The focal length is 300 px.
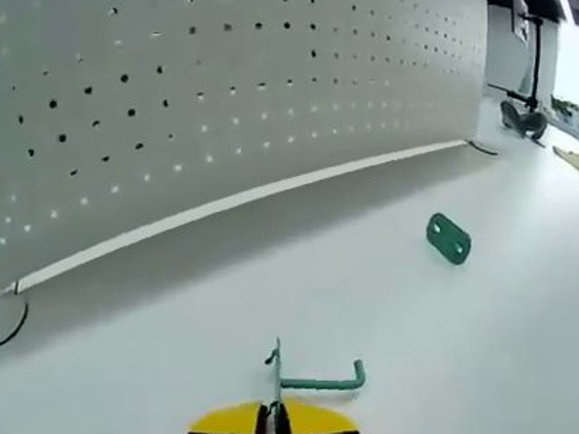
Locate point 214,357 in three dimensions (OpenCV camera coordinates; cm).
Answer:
(-3.8, 7.1, 13.5)

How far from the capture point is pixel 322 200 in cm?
26.9

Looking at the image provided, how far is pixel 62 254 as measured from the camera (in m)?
0.183

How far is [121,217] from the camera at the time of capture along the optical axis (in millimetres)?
205

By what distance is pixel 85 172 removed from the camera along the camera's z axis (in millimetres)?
173

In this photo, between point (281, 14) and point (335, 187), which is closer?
point (281, 14)

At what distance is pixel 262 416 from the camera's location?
8.3 cm

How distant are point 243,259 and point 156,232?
8.3cm

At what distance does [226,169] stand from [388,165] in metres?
0.200

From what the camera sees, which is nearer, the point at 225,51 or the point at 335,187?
the point at 225,51

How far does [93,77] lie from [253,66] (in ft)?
0.390

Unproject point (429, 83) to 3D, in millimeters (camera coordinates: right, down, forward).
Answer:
(185, -183, 337)

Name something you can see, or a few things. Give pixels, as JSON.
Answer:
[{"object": "white worktop", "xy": [541, 342]}]

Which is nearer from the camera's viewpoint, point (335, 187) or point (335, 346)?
point (335, 346)

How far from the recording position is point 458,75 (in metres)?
0.369

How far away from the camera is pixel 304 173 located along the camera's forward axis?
292mm

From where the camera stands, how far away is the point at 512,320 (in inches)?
5.79

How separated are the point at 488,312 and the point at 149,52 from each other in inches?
11.02
